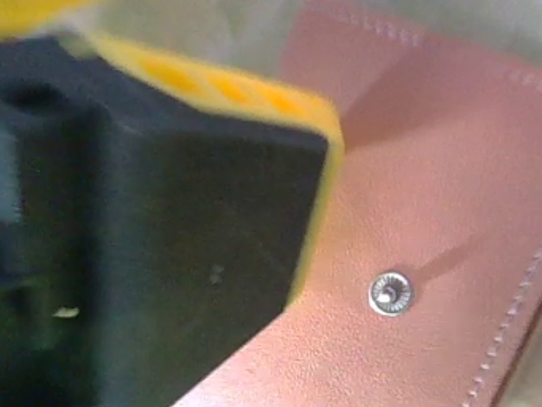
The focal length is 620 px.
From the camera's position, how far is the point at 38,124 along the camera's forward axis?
0.07 m

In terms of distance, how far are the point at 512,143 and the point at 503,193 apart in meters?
0.01

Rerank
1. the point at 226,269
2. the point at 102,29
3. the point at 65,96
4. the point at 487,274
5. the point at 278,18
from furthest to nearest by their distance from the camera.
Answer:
1. the point at 102,29
2. the point at 278,18
3. the point at 487,274
4. the point at 226,269
5. the point at 65,96

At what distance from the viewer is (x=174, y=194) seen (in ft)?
0.25

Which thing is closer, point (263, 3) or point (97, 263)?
point (97, 263)

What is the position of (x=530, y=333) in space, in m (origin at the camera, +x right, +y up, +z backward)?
(0.053, -0.027, -0.122)

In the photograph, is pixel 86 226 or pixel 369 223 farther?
pixel 369 223

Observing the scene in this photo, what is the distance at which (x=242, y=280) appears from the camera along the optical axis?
9.7 centimetres

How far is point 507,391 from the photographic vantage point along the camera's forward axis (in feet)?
0.41

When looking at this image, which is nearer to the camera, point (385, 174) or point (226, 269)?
point (226, 269)

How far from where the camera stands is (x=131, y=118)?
0.227 feet

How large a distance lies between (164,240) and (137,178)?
0.43 inches

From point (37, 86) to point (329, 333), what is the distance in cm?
9.3

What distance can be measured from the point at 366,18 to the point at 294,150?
0.07 metres

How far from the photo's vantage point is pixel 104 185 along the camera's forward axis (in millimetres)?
74

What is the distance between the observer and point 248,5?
16.6cm

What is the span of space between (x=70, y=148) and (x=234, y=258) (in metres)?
0.03

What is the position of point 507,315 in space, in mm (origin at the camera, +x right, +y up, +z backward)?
(49, -23, -124)

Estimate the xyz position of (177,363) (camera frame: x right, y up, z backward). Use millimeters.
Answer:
(-14, -25, -99)

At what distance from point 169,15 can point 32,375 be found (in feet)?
0.40

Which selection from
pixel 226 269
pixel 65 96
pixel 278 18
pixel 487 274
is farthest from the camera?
pixel 278 18

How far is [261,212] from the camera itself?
9.0 cm

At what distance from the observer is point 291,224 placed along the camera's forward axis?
0.10 meters
